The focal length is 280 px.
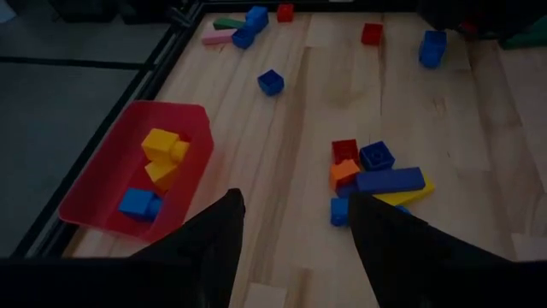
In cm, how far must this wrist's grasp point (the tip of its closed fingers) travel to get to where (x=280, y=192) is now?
25.9

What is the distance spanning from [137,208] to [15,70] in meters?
2.77

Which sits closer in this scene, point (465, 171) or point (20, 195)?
point (465, 171)

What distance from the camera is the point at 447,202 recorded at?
1.088 ft

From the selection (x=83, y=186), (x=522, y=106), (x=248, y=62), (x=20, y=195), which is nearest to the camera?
(x=83, y=186)

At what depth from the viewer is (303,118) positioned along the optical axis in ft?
1.42

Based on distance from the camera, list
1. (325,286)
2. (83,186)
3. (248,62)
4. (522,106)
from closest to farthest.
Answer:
(325,286) → (83,186) → (522,106) → (248,62)

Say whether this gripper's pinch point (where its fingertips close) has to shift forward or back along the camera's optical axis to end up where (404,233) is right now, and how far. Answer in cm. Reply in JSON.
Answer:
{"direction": "back", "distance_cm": 4.0}

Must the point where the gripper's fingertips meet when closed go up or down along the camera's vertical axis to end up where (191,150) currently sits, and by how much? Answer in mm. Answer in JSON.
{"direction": "up", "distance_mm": 27}

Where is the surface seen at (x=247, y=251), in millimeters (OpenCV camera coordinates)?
(-33, 112, 330)

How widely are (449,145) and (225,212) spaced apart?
1.269 ft

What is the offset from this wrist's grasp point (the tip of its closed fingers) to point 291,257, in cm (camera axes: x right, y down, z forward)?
(0.8, 9.7, 21.0)

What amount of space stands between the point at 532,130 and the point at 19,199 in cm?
209.5

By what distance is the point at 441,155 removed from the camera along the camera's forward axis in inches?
14.46

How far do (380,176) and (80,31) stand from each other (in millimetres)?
2999

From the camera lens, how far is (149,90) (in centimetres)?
49.2

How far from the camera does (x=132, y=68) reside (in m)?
2.02

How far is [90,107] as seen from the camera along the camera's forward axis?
1.84 m

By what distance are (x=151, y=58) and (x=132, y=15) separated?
0.56 meters

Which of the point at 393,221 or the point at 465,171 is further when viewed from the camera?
the point at 465,171

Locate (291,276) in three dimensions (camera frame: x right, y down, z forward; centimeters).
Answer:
(1.8, 13.4, 30.8)

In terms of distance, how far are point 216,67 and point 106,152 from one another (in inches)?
10.11

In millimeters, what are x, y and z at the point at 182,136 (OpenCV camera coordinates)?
(-142, -31, 422)

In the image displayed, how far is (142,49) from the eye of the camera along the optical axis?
2.15m

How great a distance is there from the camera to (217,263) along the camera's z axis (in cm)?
7.0

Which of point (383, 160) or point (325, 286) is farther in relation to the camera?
point (383, 160)

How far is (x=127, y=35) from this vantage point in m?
2.28
